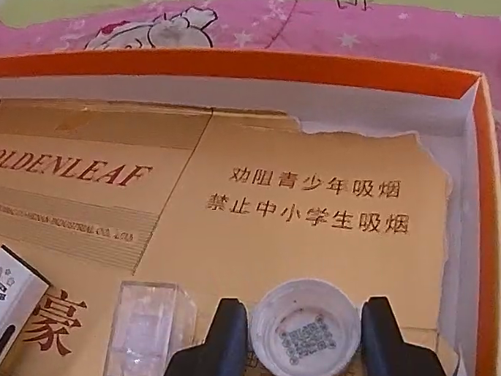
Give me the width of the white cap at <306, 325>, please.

Maybe 3.0 centimeters.

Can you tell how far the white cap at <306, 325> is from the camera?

I'd estimate 12.3 centimeters.

